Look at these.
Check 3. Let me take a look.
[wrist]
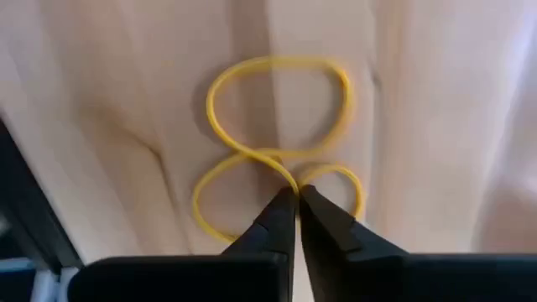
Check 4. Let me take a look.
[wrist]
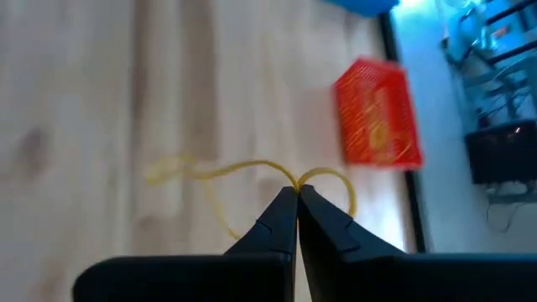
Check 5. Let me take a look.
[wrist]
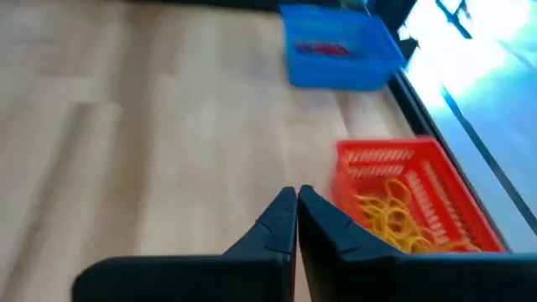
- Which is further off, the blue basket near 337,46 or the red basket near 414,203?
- The blue basket
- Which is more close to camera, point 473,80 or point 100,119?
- Point 100,119
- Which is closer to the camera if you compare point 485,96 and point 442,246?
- Point 442,246
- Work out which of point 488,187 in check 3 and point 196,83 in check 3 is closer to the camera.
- Point 196,83 in check 3
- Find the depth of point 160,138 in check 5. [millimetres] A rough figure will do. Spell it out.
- Two hundred eighty-six millimetres
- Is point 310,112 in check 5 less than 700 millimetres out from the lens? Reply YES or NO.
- YES
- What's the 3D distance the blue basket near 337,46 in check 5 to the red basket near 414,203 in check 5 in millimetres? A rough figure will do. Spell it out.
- Two hundred sixty-eight millimetres
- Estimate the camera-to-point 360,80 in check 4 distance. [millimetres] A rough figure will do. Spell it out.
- Three hundred fifty-three millimetres
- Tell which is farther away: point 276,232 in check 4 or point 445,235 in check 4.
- Point 445,235 in check 4
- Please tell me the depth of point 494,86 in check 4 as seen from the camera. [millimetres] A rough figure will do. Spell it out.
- Two thousand seven hundred fourteen millimetres
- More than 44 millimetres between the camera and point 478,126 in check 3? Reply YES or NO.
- YES
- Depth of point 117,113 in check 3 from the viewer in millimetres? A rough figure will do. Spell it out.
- Ninety-three millimetres
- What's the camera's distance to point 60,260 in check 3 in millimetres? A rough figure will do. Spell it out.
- One hundred twenty-one millimetres
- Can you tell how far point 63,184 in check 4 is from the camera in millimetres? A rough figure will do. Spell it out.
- Two hundred thirteen millimetres
